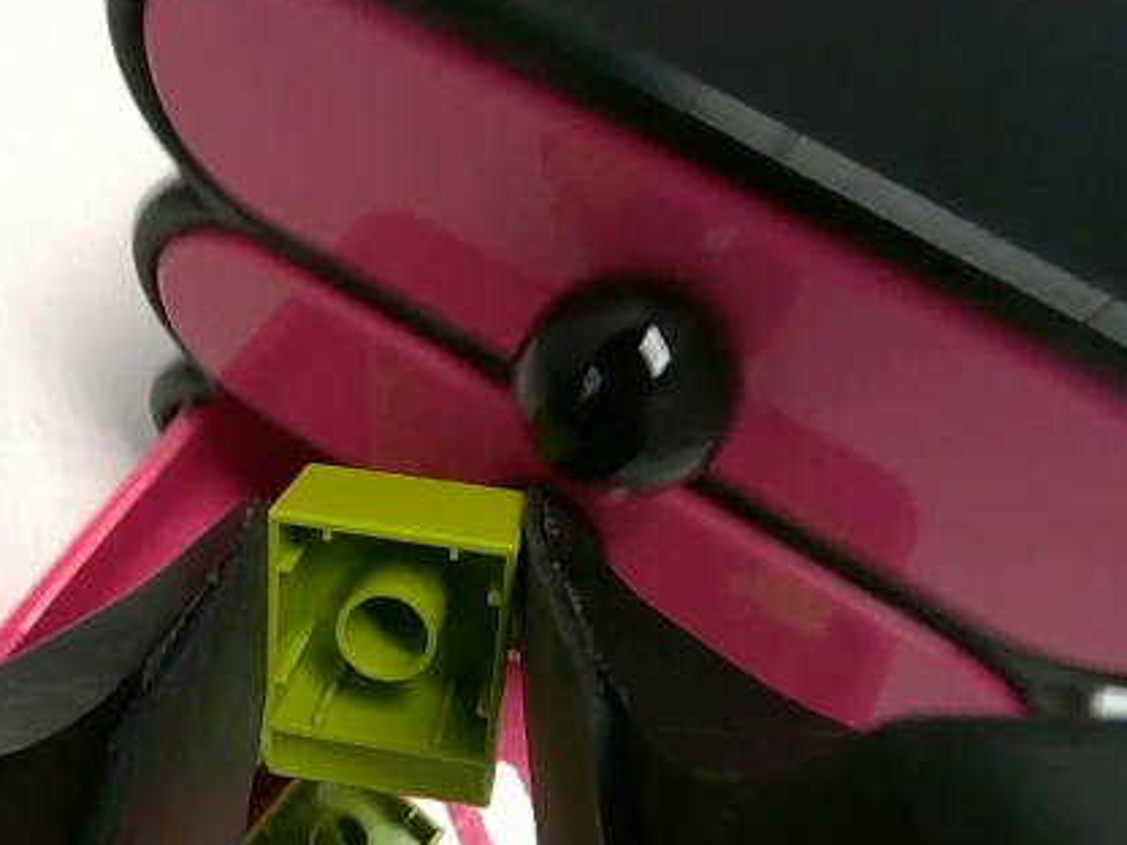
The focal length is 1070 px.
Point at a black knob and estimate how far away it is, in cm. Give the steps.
Location: (627, 383)
Edge pixels: (516, 385), (735, 385)
Apparent size = 735 - 516 = 219 px
True size: about 2.8 cm
Distance = focal length * true size / apparent size = 1070 * 2.8 / 219 = 13.7 cm
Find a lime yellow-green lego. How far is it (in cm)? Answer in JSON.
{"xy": [391, 632], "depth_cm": 14.0}
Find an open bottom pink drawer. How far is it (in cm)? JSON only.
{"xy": [131, 529], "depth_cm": 24.0}
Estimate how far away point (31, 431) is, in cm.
28.4
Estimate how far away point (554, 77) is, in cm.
12.4
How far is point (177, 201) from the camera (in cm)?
18.3
